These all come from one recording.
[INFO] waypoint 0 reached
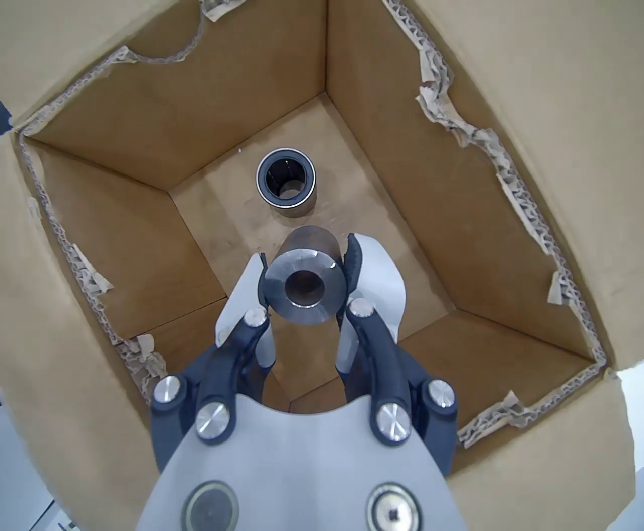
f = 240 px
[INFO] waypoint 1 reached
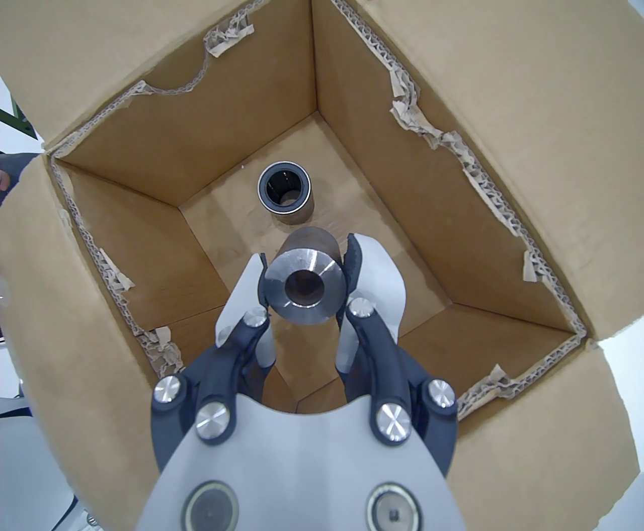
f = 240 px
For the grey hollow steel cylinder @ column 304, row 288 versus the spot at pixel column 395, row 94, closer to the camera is the grey hollow steel cylinder @ column 304, row 288.
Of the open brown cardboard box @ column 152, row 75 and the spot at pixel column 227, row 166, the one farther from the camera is the spot at pixel column 227, row 166.
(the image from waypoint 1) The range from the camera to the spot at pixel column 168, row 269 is 20.9 cm.
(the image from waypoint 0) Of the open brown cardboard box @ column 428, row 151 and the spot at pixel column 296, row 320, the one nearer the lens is the spot at pixel column 296, row 320.
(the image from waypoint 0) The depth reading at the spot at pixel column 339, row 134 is 26.4 cm.
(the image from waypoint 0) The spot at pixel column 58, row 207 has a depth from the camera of 13.2 cm.
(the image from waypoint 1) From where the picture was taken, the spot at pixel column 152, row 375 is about 14.1 cm away.
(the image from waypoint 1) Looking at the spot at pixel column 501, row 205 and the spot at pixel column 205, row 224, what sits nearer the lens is the spot at pixel column 501, row 205.
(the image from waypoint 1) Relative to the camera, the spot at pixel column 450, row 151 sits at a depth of 13.8 cm.
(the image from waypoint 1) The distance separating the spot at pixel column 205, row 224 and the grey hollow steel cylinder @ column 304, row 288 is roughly 23.9 cm.
